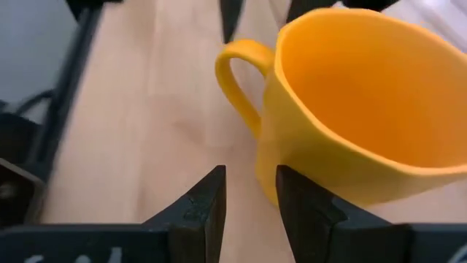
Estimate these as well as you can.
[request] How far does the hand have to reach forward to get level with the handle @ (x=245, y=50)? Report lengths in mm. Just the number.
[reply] 28
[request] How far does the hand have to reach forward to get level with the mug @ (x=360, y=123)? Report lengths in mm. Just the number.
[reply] 43
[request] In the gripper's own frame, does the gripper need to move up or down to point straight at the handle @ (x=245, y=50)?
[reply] up
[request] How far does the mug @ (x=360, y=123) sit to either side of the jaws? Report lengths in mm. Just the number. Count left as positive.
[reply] -70
